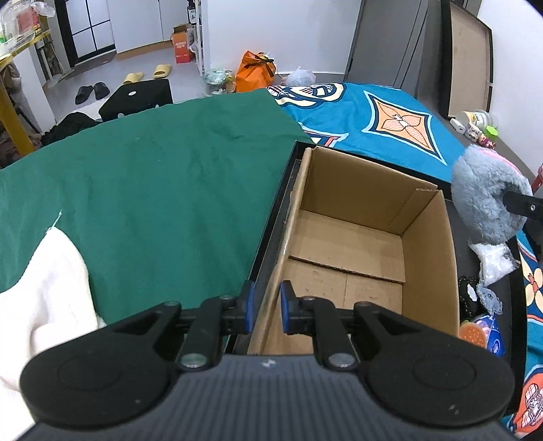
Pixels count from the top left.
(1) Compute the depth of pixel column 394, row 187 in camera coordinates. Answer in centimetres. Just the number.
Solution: 23.6
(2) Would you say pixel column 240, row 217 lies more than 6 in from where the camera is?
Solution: yes
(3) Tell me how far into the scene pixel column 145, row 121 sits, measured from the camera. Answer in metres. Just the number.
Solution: 0.414
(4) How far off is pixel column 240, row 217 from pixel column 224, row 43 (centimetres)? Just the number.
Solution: 126.1
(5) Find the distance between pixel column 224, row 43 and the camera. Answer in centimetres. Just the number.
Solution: 108.8
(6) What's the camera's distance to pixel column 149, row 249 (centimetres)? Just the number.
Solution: 28.2
